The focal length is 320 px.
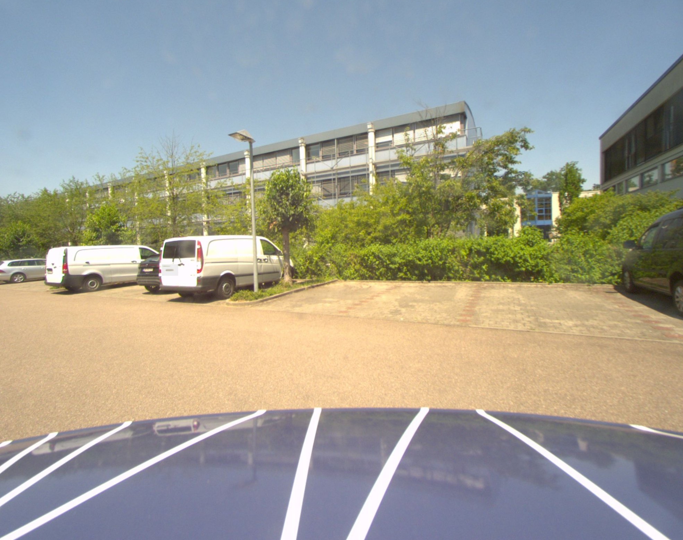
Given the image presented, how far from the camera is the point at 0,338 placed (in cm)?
630

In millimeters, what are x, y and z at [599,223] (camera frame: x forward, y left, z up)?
(14952, -11407, 2113)

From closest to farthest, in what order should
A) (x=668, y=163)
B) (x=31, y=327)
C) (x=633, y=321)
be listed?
(x=633, y=321) → (x=31, y=327) → (x=668, y=163)

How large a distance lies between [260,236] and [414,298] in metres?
10.6

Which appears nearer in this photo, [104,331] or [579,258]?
[104,331]

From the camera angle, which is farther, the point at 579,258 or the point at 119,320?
the point at 579,258

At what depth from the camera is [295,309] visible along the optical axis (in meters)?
7.99

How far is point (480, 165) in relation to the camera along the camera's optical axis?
1290 cm

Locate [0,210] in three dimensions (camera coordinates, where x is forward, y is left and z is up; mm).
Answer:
(28379, 33764, 5792)

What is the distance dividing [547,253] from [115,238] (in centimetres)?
1790

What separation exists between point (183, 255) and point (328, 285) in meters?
5.15

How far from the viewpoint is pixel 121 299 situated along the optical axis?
10.7 metres

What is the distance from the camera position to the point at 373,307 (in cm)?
803

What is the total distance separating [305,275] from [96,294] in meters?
8.67

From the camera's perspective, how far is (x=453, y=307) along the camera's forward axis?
7800 mm

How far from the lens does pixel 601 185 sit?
93.4 ft

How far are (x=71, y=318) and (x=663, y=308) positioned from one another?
13925mm

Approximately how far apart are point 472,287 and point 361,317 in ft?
16.0

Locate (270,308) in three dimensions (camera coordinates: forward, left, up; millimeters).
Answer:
(8219, 1898, -985)

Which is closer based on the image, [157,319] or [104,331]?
[104,331]

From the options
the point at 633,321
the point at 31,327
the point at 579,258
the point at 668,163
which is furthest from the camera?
the point at 668,163

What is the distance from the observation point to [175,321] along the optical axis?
7.21 metres

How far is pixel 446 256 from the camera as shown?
34.1 ft
